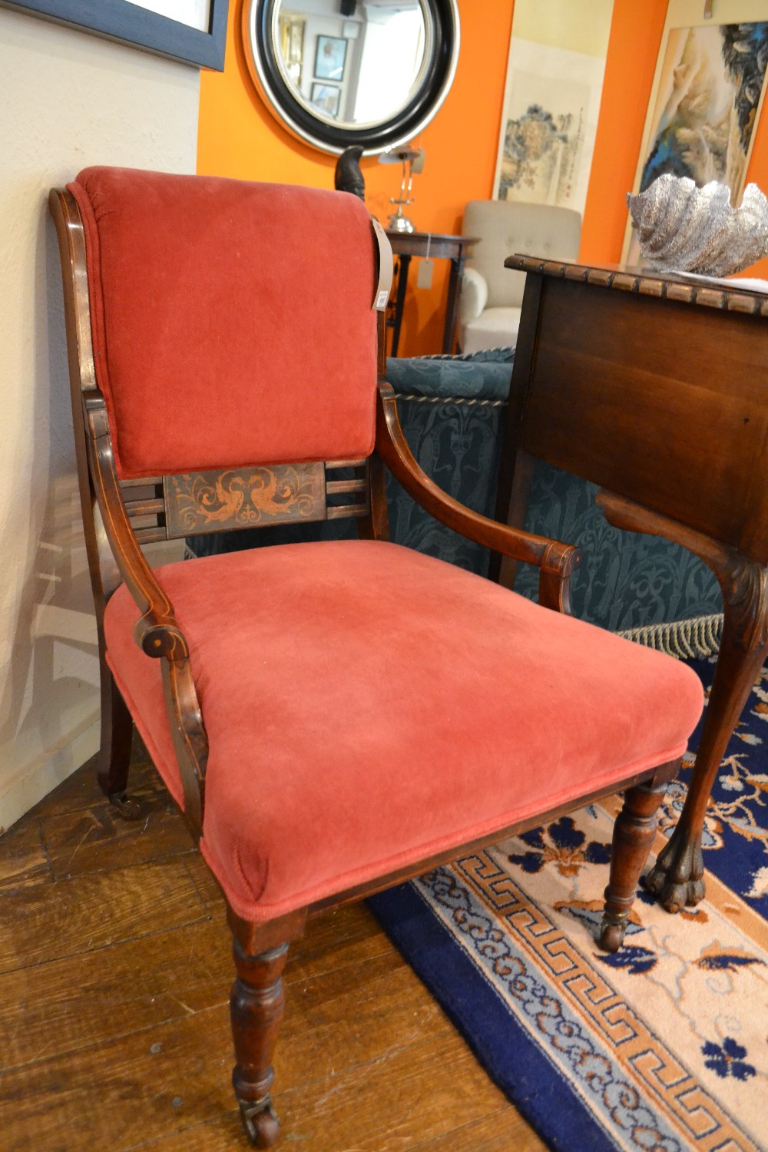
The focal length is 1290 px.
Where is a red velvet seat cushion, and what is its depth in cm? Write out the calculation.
Position in the image: (385, 711)
Edges: (133, 711), (699, 711)
Span in pixels = 699 - 133 = 566 px
Physical span ≈ 58.0 cm
Distance = focal length · physical span / span in pixels = 1290 · 58.0 / 566 = 132.2 cm
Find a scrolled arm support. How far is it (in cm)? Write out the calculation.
Position in the image: (152, 617)
Edges: (87, 393), (197, 835)
Span in pixels = √((197 - 87)² + (835 - 393)²) = 455 px
Physical span ≈ 44.4 cm
Distance = focal length · physical span / span in pixels = 1290 · 44.4 / 455 = 125.9 cm
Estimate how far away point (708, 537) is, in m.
1.552
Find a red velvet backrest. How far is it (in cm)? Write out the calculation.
Position in the image: (230, 320)
Edges: (100, 168), (345, 458)
Span in pixels = √((345 - 100)² + (458 - 168)²) = 380 px
Physical span ≈ 45.1 cm
Distance = focal length · physical span / span in pixels = 1290 · 45.1 / 380 = 153.1 cm
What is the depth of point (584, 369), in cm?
172.0
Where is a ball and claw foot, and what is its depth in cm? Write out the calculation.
Position in the image: (677, 873)
Edges: (670, 912), (678, 825)
Span in pixels = √((678 - 670)² + (912 - 825)²) = 87 px
Physical span ≈ 11.1 cm
Distance = focal length · physical span / span in pixels = 1290 · 11.1 / 87 = 164.6 cm
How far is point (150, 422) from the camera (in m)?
1.492
